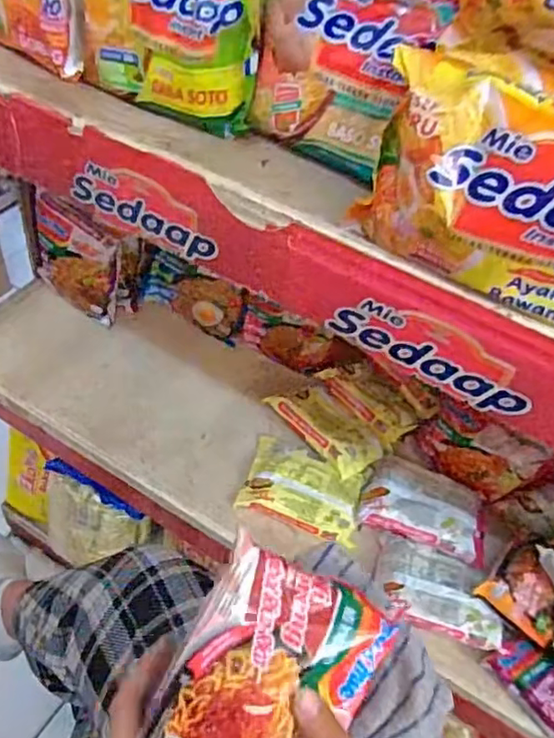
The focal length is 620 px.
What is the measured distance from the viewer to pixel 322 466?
71.4 centimetres

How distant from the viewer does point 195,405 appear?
0.767m

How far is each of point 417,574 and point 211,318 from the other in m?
0.430

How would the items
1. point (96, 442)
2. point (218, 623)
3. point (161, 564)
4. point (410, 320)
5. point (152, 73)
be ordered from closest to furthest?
point (218, 623) < point (410, 320) < point (152, 73) < point (161, 564) < point (96, 442)

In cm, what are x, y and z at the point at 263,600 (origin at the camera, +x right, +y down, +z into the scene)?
(-0.7, 11.9, 30.3)

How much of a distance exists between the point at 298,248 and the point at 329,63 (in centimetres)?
10.7

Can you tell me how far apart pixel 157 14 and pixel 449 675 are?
62.0 cm

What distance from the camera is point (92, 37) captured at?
433 mm

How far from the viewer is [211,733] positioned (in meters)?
0.286

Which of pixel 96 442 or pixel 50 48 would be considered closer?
pixel 50 48

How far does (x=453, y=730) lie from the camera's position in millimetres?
778

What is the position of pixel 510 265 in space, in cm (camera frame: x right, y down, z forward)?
(10.9, -4.7, 31.9)

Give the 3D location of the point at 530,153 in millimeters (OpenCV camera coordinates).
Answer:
(104, -88, 288)

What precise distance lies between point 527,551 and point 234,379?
1.304 ft

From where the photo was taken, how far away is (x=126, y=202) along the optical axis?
0.430 m

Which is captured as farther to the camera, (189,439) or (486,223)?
(189,439)

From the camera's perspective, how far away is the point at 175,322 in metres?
0.916

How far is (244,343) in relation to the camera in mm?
863

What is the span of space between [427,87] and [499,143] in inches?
1.56

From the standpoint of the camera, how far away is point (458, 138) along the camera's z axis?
30.1 cm

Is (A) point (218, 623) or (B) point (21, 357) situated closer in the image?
(A) point (218, 623)

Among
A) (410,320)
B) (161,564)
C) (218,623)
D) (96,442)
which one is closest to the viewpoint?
(218,623)

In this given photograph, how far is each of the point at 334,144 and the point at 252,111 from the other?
0.208 feet
